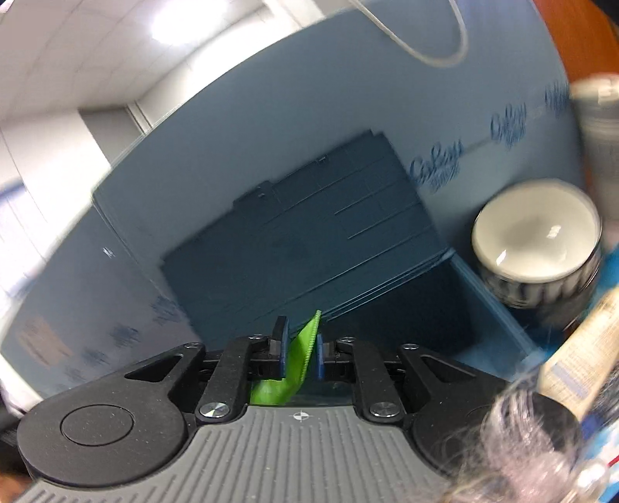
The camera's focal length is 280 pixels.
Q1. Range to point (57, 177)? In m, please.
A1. The camera sees point (57, 177) at a depth of 1.840 m.

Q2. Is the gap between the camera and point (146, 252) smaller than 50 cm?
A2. yes

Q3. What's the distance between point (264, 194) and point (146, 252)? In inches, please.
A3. Measured in 3D, the distance from point (264, 194) to point (146, 252) is 4.4 in.

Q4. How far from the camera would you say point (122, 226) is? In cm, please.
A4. The distance from the camera to point (122, 226) is 20.8 cm.

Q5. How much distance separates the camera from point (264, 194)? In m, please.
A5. The depth of point (264, 194) is 0.197 m.

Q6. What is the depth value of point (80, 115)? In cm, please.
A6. Seen from the camera, point (80, 115) lies at a depth of 227.0 cm.

